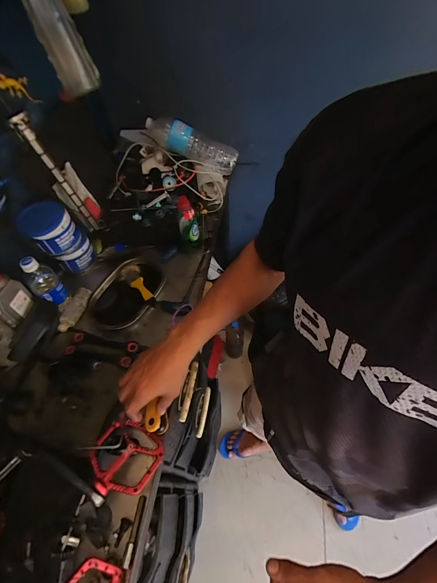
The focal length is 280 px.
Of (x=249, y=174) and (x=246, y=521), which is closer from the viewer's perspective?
(x=249, y=174)

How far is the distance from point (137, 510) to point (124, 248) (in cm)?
61.0

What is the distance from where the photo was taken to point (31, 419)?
1.804 feet

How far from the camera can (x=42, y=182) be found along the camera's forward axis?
0.64m

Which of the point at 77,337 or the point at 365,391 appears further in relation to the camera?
the point at 77,337

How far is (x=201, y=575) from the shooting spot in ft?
3.48

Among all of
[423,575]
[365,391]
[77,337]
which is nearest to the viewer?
[365,391]

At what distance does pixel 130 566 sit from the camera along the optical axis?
1.369ft

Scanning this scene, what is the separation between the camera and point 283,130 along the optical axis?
3.175 feet

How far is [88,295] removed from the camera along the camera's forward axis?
69.4cm

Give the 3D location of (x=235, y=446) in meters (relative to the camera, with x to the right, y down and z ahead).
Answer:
(0.071, 0.667, 1.221)

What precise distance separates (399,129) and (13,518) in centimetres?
70.6

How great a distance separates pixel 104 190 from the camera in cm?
94.7

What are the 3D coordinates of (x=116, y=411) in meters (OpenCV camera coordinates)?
(-0.201, 0.235, 0.552)

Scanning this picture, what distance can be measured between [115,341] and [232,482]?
93.1cm

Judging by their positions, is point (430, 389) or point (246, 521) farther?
point (246, 521)

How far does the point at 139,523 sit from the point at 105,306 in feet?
1.95

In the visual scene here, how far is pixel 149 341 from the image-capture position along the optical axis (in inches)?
25.04

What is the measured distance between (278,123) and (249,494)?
4.720 ft

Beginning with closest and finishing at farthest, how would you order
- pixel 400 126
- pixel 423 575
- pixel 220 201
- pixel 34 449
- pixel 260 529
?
pixel 400 126 → pixel 423 575 → pixel 34 449 → pixel 220 201 → pixel 260 529

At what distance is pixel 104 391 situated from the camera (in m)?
0.57

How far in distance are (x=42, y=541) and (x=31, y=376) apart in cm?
28.8

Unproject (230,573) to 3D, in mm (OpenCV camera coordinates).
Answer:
(43, 1058, 1075)
